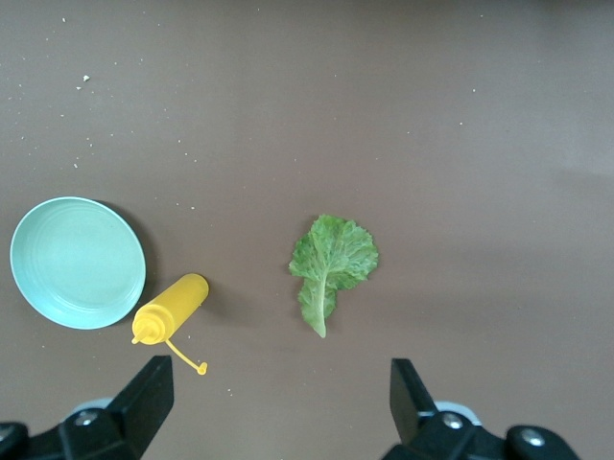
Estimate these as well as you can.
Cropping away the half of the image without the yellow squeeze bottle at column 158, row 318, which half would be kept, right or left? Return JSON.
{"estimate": "left"}
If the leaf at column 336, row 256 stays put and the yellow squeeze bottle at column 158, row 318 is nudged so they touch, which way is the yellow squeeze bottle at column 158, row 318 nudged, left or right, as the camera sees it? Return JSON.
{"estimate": "right"}
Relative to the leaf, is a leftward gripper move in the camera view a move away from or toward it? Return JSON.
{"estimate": "away from"}
